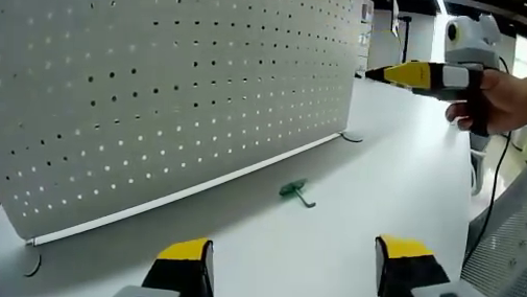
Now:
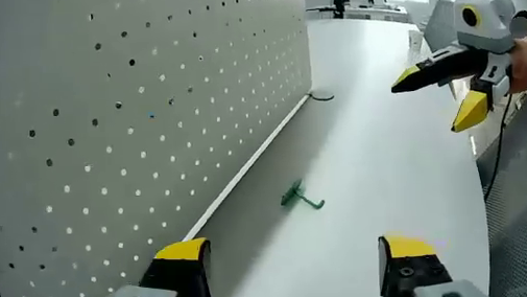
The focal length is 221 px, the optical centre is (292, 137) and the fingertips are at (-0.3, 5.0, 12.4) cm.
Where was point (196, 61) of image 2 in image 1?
[256, 64]
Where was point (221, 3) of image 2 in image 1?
[287, 30]
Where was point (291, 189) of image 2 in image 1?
[291, 185]
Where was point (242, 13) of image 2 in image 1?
[301, 43]
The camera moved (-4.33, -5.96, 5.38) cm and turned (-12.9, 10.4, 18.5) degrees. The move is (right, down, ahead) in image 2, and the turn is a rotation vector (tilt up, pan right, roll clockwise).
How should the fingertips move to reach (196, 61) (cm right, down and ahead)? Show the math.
In image 1: (256, 64)
Lens distortion: too large to triangulate
Depth: about 20.5 cm
Right of the camera: about -10.0 cm
Down from the camera: about -7.9 cm
From the fingertips = (right, down, depth) - fingertips = (-10.0, -7.9, 20.5) - (-0.3, 5.0, 12.4) = (-9.7, -12.9, 8.1) cm
Between the fingers? no
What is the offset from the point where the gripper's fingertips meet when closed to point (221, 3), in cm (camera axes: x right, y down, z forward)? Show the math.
In image 1: (287, 30)
Lens distortion: too large to triangulate
Depth: about 21.6 cm
Right of the camera: about -8.3 cm
Down from the camera: about -15.6 cm
From the fingertips = (right, down, depth) - fingertips = (-8.3, -15.6, 21.6) - (-0.3, 5.0, 12.4) = (-8.0, -20.6, 9.2) cm
Between the fingers? no
